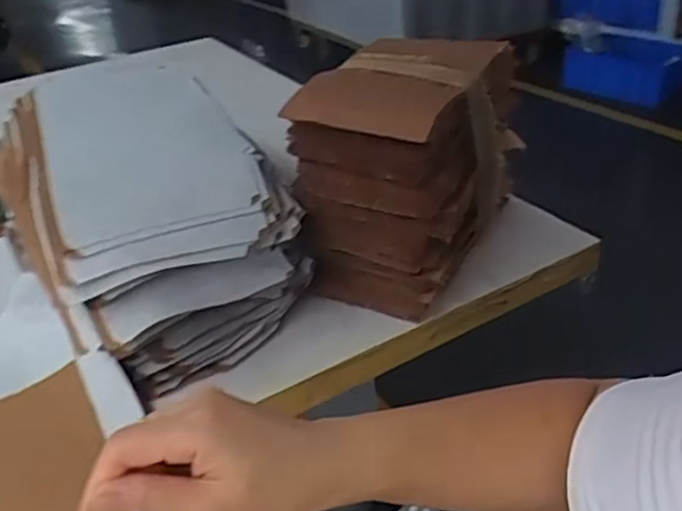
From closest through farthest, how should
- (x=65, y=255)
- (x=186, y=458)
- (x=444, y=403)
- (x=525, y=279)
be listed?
(x=186, y=458), (x=444, y=403), (x=65, y=255), (x=525, y=279)

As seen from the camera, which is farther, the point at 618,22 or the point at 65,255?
the point at 618,22

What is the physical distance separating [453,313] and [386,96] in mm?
211

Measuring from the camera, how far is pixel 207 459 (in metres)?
0.311

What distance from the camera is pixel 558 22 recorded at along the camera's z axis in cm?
262.6

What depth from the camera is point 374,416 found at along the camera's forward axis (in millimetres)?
385

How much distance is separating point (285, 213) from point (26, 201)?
21.2 centimetres

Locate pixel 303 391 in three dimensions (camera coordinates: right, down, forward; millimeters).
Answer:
(-33, 119, 587)

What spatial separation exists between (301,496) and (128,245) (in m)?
0.288

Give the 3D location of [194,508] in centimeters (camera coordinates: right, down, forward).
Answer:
(-6.7, 11.7, 31.2)

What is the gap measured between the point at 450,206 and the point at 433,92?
0.321ft

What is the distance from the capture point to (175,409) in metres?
0.323

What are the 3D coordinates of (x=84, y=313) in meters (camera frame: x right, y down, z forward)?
(-0.203, 0.046, 0.540)

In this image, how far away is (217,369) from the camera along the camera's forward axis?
23.42 inches

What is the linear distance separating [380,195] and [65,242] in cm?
25.8

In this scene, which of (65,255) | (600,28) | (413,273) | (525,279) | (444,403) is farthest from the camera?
(600,28)

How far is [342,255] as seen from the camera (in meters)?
0.622

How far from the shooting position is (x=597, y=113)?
8.233 feet

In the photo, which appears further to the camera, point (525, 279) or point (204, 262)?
point (525, 279)

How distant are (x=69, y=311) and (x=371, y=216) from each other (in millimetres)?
258

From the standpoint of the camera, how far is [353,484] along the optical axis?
34.2 centimetres

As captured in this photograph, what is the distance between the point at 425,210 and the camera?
564 mm
